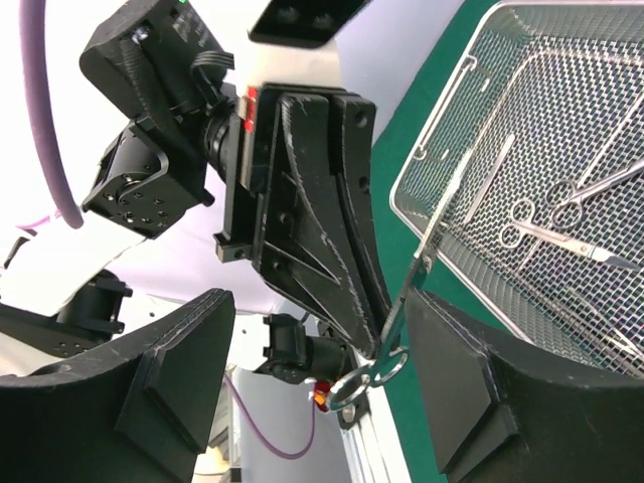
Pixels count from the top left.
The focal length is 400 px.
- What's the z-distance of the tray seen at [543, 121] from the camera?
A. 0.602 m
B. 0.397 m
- B. 0.397 m
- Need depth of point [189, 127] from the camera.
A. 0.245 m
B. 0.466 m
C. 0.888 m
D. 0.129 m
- A. 0.245 m
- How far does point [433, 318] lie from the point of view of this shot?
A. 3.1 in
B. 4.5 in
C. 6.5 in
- B. 4.5 in
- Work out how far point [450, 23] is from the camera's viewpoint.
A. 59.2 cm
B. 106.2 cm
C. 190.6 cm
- A. 59.2 cm
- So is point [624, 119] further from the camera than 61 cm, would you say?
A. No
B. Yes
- A. No
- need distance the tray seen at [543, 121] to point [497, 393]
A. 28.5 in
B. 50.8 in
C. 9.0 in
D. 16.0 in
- D. 16.0 in
